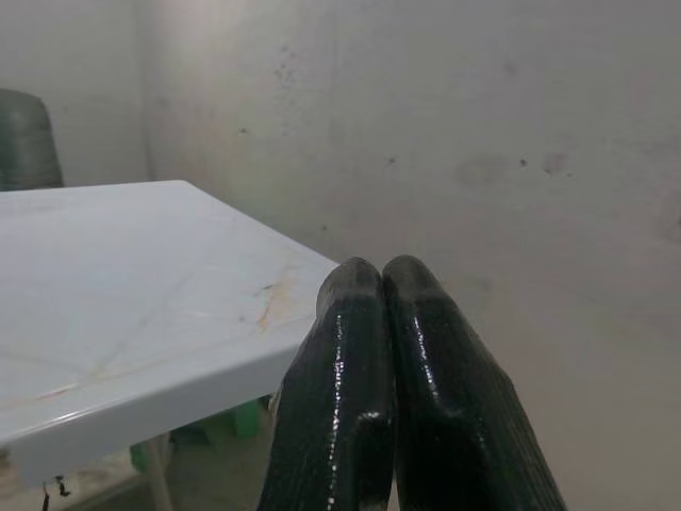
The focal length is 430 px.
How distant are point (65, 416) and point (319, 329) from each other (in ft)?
0.925

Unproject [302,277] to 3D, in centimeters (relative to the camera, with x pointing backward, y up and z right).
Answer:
(-49.7, -2.6, -4.3)

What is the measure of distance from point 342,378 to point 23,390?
331 millimetres

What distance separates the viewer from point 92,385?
304 mm

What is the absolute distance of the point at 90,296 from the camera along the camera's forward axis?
435mm

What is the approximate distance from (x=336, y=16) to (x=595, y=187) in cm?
57.7

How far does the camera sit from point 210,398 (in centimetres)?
33.0

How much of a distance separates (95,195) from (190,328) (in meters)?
0.660

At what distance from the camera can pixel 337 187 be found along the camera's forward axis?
2.844ft

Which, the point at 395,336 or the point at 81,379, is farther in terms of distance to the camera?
the point at 81,379

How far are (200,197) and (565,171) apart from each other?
63.6 centimetres

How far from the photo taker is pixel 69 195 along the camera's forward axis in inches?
35.09

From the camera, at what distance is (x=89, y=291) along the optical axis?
44.5 cm

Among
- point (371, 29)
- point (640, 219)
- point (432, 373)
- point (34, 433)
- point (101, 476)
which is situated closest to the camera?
point (432, 373)

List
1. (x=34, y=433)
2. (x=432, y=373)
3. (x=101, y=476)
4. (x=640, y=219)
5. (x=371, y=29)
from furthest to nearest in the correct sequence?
(x=101, y=476) → (x=371, y=29) → (x=640, y=219) → (x=34, y=433) → (x=432, y=373)

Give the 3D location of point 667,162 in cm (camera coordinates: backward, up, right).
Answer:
(-44.4, 9.7, 34.0)

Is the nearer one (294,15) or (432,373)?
(432,373)

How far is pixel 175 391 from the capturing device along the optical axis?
31.1cm

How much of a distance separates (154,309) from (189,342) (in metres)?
0.077

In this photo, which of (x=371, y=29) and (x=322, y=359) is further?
(x=371, y=29)

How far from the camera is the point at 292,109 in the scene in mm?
942

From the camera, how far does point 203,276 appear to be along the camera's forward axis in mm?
491

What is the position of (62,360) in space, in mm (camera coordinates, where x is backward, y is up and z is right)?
(-331, -81, -213)
